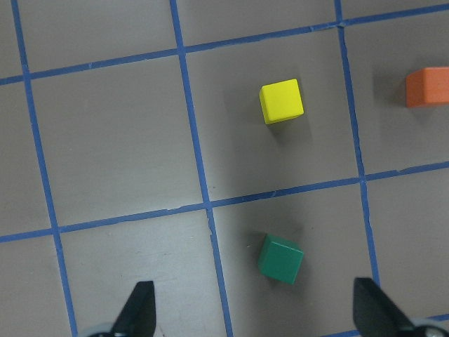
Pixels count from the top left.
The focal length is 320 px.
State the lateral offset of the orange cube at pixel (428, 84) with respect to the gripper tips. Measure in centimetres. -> Something like 26.7 cm to the right.
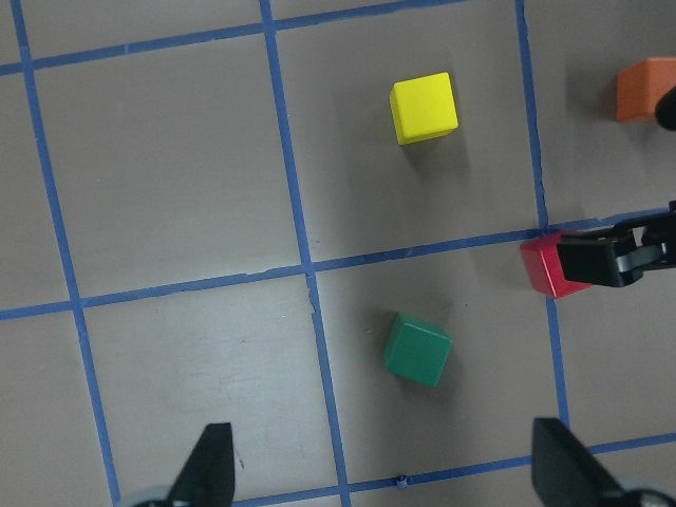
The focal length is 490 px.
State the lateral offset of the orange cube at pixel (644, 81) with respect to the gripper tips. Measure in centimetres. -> Something like 26.1 cm to the right.
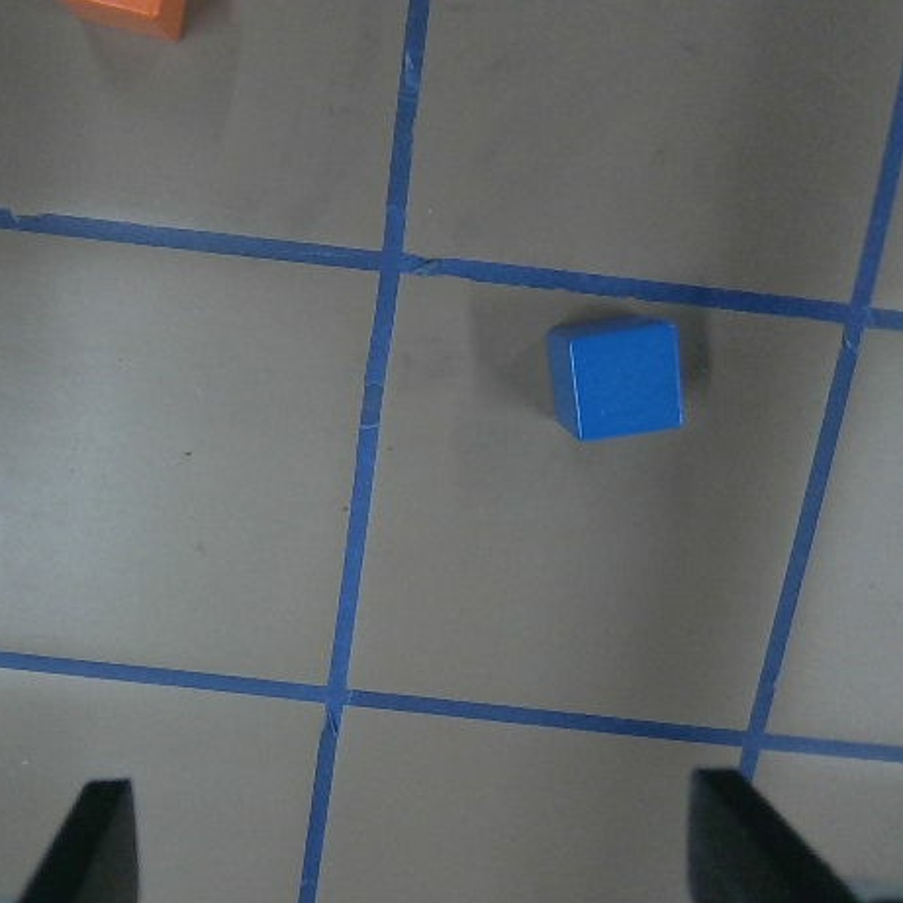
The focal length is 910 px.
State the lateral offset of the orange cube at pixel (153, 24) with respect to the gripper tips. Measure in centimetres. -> Something like 9.5 cm to the left.
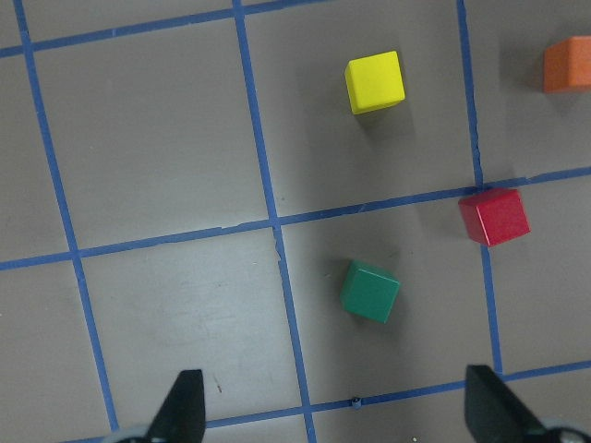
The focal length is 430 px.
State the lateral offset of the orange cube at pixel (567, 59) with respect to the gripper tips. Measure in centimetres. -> Something like 26.5 cm to the right.
